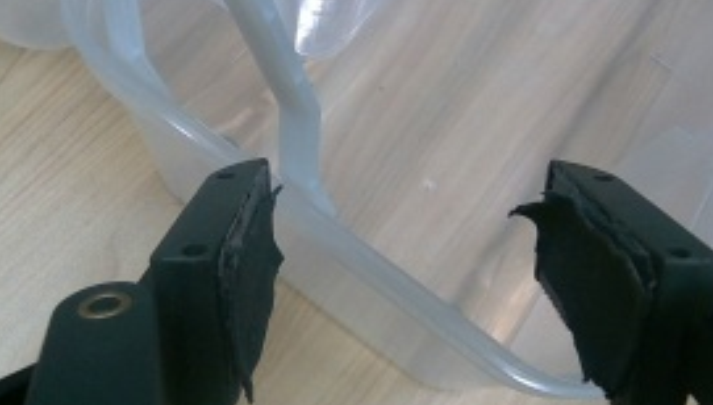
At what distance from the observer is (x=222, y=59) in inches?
10.51

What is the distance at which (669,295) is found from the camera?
0.251ft

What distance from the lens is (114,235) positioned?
23.4cm

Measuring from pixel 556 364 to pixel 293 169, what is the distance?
0.160m

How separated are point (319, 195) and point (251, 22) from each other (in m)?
0.046

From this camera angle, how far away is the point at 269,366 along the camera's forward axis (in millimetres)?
224

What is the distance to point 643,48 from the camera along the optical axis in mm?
304

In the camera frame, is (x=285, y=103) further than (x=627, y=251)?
Yes

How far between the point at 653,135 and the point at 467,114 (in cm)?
9.9

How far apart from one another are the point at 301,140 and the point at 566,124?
0.609 feet

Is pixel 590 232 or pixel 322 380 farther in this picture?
pixel 322 380

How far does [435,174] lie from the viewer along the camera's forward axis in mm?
261

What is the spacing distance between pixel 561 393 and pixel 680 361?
5.6 cm

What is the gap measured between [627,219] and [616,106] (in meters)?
0.226

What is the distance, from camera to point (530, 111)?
0.279m

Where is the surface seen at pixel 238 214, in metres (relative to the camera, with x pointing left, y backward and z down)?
(0.019, -0.092, 0.002)

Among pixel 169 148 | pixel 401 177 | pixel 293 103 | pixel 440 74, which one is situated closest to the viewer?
pixel 293 103

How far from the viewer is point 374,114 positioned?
0.876 feet

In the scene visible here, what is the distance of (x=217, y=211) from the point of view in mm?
91

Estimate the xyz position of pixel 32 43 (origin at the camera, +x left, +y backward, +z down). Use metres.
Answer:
(0.145, -0.259, -0.072)

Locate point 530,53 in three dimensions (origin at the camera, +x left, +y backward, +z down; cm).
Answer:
(-8.9, -29.2, -7.6)

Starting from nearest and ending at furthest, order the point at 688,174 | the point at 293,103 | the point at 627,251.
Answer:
the point at 627,251 → the point at 293,103 → the point at 688,174

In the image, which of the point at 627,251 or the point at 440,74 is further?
the point at 440,74
